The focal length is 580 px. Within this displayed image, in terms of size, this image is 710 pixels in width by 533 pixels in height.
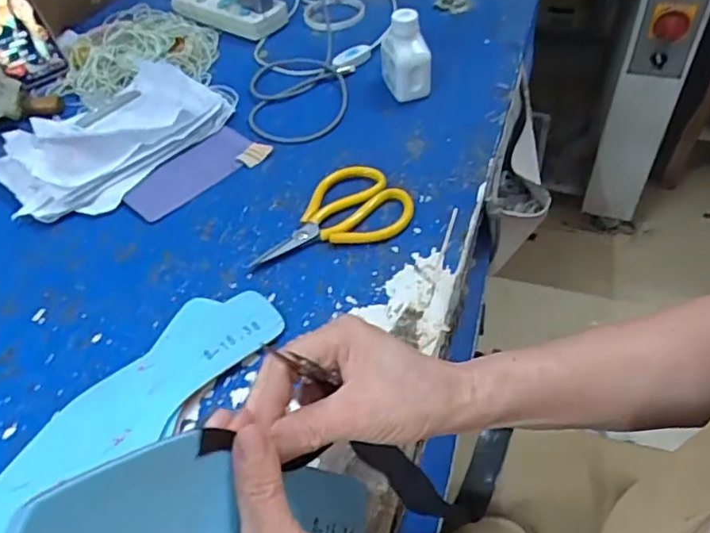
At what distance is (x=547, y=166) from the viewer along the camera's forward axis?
4.842 ft

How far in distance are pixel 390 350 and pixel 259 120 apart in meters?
0.45

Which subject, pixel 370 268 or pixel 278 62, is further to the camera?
pixel 278 62

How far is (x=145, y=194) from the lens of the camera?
1.993 ft

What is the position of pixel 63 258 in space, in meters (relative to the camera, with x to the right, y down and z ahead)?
(-0.273, -0.008, 0.555)

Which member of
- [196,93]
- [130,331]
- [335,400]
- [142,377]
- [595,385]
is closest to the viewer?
[335,400]

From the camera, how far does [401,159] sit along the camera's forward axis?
2.022ft

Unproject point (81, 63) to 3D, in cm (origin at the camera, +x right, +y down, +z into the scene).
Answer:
(-35.0, -26.1, 75.5)

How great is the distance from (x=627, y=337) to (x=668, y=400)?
4.2cm

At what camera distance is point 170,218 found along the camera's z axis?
1.927 feet

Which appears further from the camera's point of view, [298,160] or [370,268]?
[298,160]

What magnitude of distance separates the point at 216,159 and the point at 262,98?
0.12 metres

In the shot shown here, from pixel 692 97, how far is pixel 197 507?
4.233 ft

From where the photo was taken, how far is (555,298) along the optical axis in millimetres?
1343

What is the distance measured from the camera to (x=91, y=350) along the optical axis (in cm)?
49.5

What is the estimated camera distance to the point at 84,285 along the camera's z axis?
0.54m

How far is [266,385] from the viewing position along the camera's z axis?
0.993ft

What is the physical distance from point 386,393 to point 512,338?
1071mm

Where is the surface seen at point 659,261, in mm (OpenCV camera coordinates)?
(758, -13, 1425)

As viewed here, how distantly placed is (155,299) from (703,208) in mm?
1421

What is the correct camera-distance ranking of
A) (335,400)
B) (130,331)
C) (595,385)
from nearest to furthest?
(335,400)
(595,385)
(130,331)

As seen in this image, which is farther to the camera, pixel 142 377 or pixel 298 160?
pixel 298 160

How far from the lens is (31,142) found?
0.63 m
